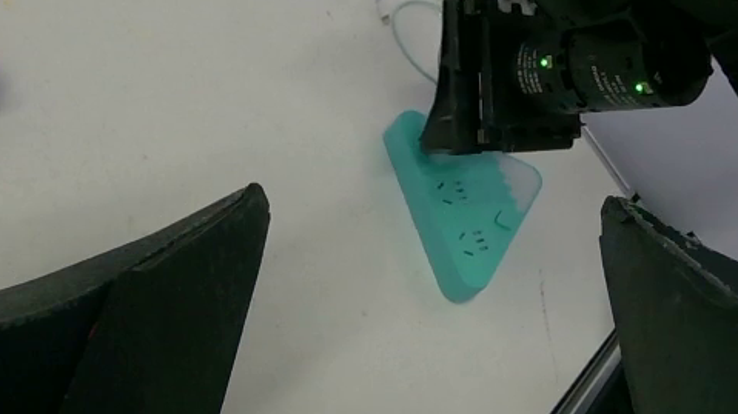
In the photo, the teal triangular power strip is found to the right of the gripper.
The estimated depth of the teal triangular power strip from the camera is 18 inches.
